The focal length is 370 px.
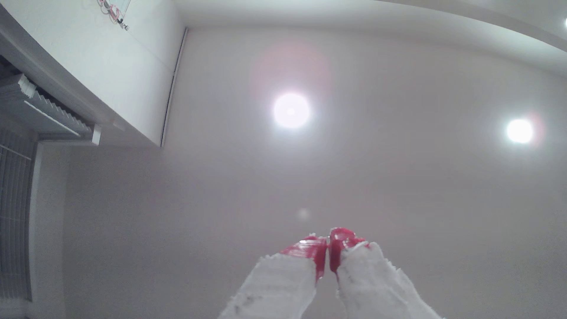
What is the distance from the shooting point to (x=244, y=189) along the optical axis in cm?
123.6

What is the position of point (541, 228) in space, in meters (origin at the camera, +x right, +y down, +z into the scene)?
(1.022, 0.259, 1.167)

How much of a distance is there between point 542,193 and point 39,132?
6.732ft

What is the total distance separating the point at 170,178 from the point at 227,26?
2.276ft

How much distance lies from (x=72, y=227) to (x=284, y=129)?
0.96m

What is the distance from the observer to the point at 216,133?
129.9cm

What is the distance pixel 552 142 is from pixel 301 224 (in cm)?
121.6

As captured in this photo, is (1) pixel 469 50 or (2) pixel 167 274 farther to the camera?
(1) pixel 469 50

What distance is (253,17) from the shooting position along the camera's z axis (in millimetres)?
1386

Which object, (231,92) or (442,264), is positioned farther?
(231,92)

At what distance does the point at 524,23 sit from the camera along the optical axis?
4.090 feet

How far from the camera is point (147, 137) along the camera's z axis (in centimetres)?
117.8

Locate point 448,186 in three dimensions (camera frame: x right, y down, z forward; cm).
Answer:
(54.6, 7.1, 122.7)

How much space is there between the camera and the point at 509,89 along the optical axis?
1.35 meters

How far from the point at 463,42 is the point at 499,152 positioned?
0.51m

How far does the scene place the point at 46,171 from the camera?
1128mm

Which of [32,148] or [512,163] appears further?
[512,163]

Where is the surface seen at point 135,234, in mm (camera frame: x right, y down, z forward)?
(-591, 249, 1192)

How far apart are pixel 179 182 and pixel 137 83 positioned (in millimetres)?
390

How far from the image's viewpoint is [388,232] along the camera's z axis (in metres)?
1.18

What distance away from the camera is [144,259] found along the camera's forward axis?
1167 mm
